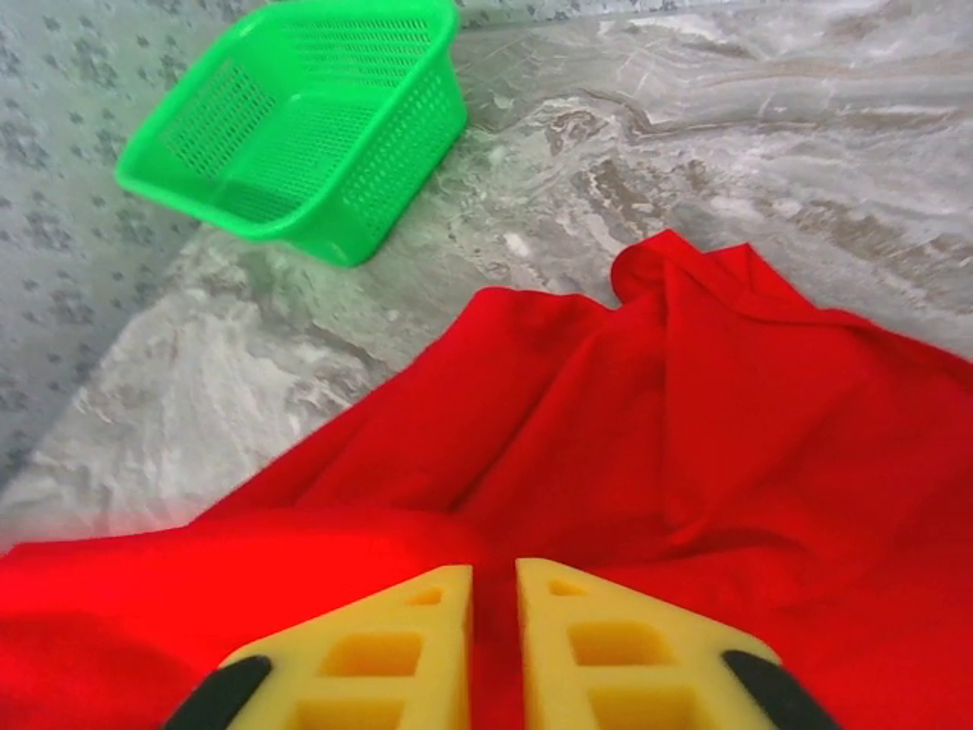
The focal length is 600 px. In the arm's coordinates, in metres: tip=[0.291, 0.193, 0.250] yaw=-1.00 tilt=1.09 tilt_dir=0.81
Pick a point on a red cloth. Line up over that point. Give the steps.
Red cloth: pixel (718, 444)
Where the gripper would land: (707, 699)
Offset right in the picture ≈ 0.033 m
Offset up in the picture ≈ 0.095 m
Picture right, in the arm's axes = (cos(yaw), sin(yaw)) = (cos(-1.00), sin(-1.00)) = (0.540, -0.841)
Picture up, in the arm's axes = (-sin(yaw), cos(yaw)) = (0.841, 0.540)
Move = offset right × picture right + offset up × picture up = 0.033 × (0.540, -0.841) + 0.095 × (0.841, 0.540) = (0.098, 0.024) m
Target = tip + move = (0.291, 0.193) + (0.098, 0.024) = (0.389, 0.217) m
Distance to move = √(0.098² + 0.024²) = 0.101 m
Already lined up (within 0.02 m)? 0.101 ≥ 0.02, so no
